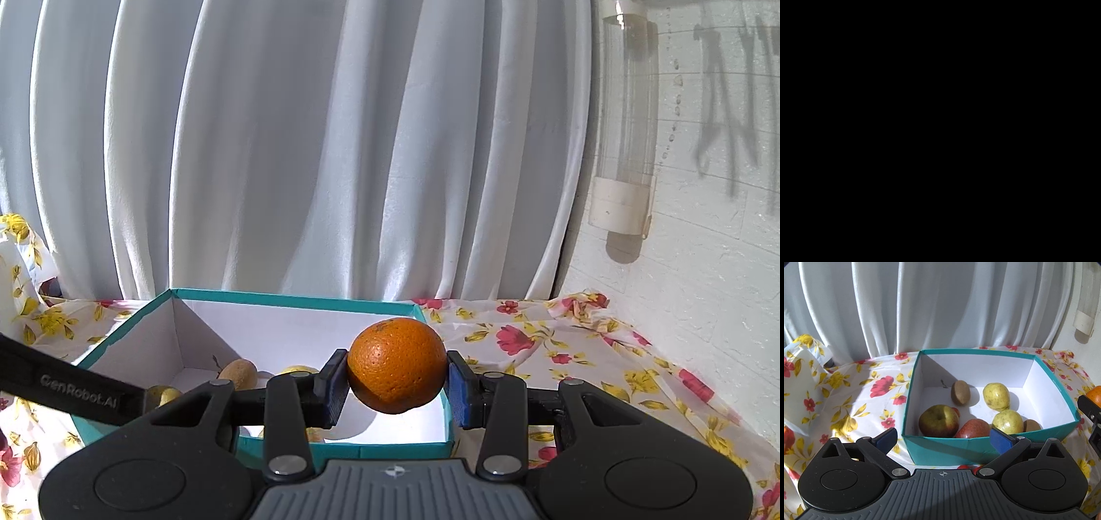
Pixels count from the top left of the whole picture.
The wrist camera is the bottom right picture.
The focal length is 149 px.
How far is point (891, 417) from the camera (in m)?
0.309
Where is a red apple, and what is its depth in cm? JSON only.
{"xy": [973, 428], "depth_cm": 21.4}
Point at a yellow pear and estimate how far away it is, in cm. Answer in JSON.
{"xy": [996, 397], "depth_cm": 28.6}
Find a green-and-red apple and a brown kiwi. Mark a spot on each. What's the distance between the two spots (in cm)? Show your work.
Green-and-red apple: at (939, 420), depth ~ 23.7 cm
Brown kiwi: at (960, 392), depth ~ 31.6 cm
Gap in the image plane ~ 6.4 cm
Depth gap = 31.6 - 23.7 = 7.9 cm
Straight-line distance = sqrt(gap in the image plane**2 + depth gap**2) = sqrt(6.4**2 + 7.9**2) = 10.2 cm
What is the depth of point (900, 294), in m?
0.320
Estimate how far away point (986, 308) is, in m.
0.424
